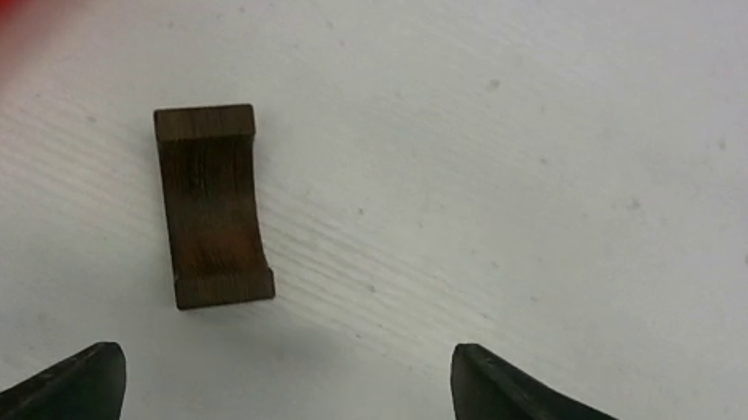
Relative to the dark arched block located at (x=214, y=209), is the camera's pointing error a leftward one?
no
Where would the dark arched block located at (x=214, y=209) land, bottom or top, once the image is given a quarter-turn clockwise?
top
